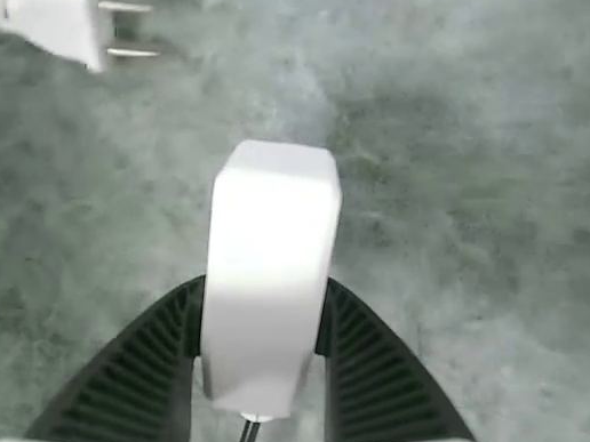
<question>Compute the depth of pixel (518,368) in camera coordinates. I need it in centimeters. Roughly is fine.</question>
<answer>about 16 centimeters</answer>
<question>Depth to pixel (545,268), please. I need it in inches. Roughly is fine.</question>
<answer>about 6 inches</answer>
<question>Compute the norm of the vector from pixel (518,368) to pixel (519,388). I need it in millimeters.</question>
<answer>about 6 millimeters</answer>
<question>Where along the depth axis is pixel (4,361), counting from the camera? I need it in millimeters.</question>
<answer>about 172 millimeters</answer>
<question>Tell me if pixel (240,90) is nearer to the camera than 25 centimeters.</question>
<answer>yes</answer>
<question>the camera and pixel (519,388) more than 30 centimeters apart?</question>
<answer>no</answer>
